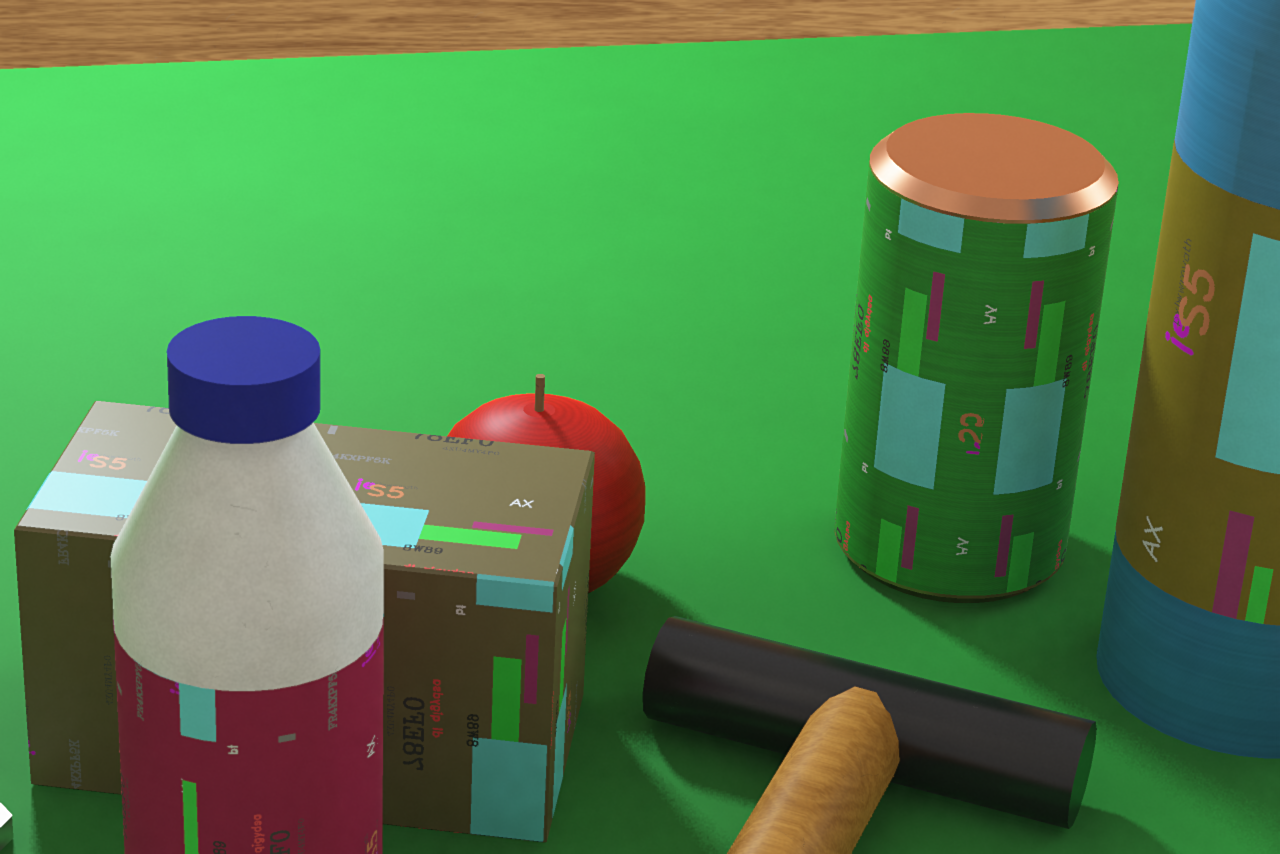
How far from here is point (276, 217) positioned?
975 mm

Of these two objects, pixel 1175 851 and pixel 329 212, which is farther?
pixel 329 212

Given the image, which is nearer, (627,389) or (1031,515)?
(1031,515)

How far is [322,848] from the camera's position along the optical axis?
58.1cm

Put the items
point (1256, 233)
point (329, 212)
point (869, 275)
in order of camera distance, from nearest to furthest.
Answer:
1. point (1256, 233)
2. point (869, 275)
3. point (329, 212)

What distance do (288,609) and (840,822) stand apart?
160 millimetres

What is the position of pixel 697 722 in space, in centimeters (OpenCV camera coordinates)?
(1.4, 7.4, 70.1)

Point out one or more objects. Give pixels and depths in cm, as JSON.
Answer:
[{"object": "bottle", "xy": [248, 615], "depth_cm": 54.8}]

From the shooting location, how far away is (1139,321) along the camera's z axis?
3.069ft

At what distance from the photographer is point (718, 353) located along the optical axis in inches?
35.41

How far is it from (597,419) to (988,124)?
0.133 meters

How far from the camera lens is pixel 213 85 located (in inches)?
42.49

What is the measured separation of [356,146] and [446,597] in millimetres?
426

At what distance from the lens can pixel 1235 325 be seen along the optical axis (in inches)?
26.16

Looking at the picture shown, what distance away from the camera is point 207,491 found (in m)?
0.548

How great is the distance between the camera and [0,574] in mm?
761

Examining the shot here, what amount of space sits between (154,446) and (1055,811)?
0.235m

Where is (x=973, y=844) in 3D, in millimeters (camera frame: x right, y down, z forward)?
(81, 101, 675)
